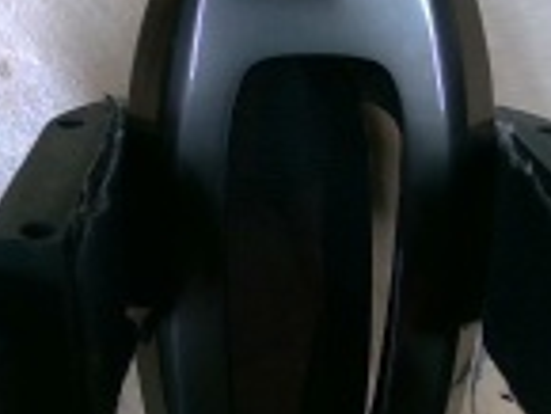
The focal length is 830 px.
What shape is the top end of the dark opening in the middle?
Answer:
It is fairly flat across the top with rounded corners.
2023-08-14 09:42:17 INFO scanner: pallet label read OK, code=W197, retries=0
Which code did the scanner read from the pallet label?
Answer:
The scanner read the code W197.
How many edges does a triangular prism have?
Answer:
A triangular prism has nine edges.
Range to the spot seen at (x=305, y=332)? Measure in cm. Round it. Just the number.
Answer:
9
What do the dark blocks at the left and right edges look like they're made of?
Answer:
They look like they're made of black plastic.
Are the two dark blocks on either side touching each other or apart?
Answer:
Apart
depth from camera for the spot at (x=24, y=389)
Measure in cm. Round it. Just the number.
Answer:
7
